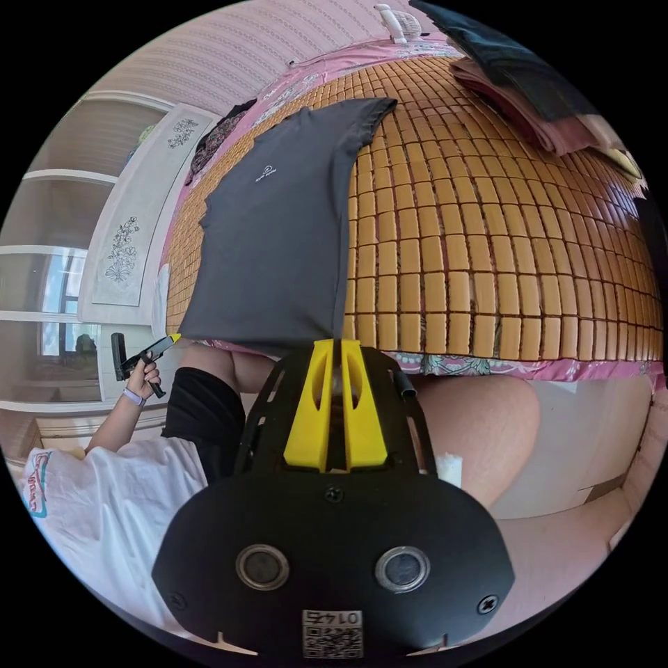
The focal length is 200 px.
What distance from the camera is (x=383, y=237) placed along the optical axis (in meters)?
0.19

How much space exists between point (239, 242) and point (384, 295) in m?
0.30

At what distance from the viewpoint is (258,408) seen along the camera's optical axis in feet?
0.24

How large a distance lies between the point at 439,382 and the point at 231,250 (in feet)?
1.36

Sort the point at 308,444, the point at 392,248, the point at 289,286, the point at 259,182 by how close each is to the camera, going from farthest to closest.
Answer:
1. the point at 259,182
2. the point at 289,286
3. the point at 392,248
4. the point at 308,444

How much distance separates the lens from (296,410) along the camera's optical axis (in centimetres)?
7.4

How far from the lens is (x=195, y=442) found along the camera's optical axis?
274 mm

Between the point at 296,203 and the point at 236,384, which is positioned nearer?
the point at 296,203

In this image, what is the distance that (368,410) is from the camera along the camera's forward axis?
0.07 meters

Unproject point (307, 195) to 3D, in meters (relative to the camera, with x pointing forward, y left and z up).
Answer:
(0.241, 0.036, 0.212)

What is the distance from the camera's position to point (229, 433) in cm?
34.9

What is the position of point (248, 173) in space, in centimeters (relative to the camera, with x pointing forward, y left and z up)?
(35.5, 20.7, 41.1)

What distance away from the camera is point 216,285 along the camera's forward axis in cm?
35.2

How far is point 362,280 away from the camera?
0.649 feet

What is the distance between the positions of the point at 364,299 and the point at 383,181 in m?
0.15

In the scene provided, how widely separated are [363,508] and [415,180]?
27.1cm

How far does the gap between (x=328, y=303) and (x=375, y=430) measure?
0.17 meters

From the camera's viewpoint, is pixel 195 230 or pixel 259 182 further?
pixel 195 230

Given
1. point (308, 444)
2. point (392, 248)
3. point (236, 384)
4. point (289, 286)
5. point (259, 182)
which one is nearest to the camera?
point (308, 444)

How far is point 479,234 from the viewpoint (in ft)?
0.45

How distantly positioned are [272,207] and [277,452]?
357 mm

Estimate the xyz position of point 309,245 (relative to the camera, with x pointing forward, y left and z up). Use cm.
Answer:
(23.3, 2.8, 12.0)

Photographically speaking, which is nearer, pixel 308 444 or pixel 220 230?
pixel 308 444
